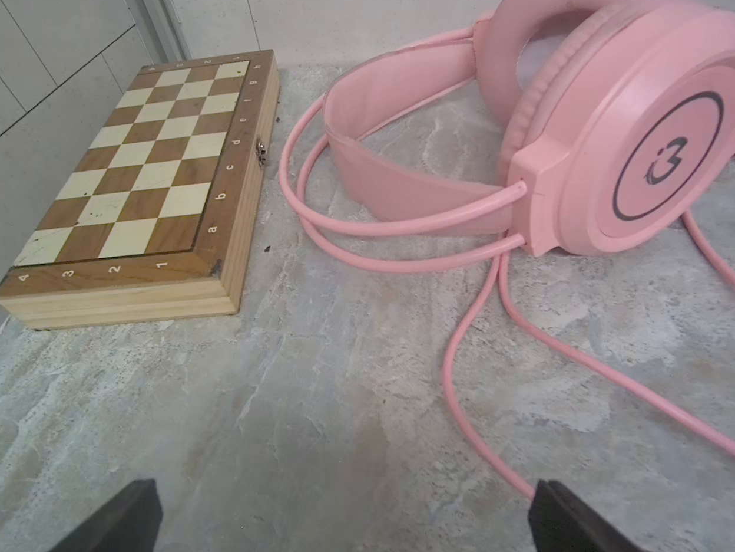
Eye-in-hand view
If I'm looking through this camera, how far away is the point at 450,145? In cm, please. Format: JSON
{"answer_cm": 28.0}

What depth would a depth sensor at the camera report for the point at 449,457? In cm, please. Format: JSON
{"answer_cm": 15.9}

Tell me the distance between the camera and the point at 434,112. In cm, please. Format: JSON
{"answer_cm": 30.9}

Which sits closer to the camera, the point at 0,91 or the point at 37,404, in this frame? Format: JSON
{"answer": "point at 37,404"}

